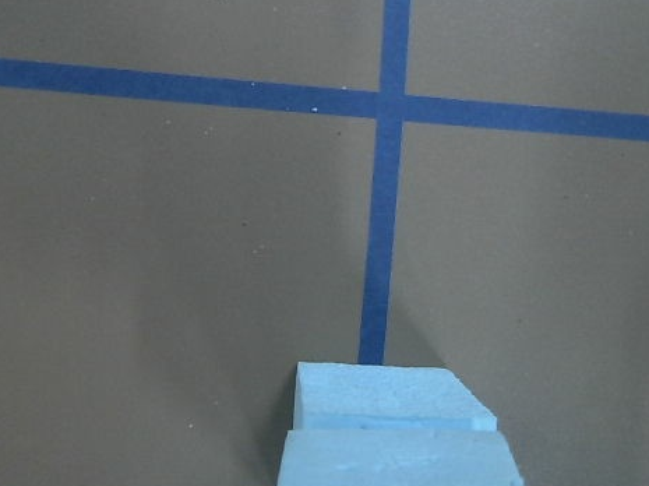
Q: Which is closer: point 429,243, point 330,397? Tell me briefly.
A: Point 330,397 is closest.
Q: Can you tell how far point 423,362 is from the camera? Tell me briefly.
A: Point 423,362 sits about 25.1 centimetres away.
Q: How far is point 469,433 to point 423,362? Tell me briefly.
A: It's about 7.7 centimetres.
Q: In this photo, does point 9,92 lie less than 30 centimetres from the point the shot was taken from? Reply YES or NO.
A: YES
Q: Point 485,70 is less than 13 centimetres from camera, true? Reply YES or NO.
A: NO
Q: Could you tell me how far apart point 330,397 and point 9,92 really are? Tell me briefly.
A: About 15.7 centimetres.
